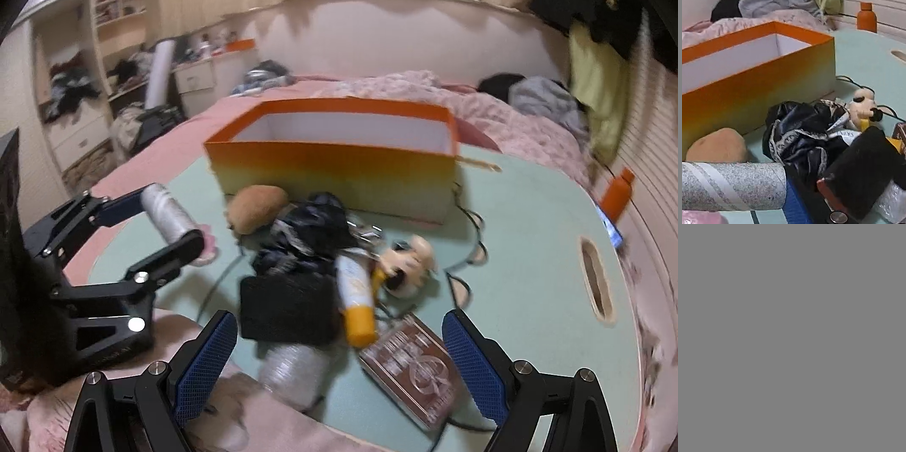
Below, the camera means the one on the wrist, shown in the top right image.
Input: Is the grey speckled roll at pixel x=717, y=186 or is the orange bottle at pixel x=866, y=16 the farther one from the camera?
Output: The orange bottle
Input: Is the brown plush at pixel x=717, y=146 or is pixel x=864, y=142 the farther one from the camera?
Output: The brown plush at pixel x=717, y=146
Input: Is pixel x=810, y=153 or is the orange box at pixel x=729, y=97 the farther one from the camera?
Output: The orange box at pixel x=729, y=97
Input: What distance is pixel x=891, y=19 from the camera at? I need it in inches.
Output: 33.4 in
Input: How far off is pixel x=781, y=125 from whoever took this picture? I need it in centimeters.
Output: 19.2 cm
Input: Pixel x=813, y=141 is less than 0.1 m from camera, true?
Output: No
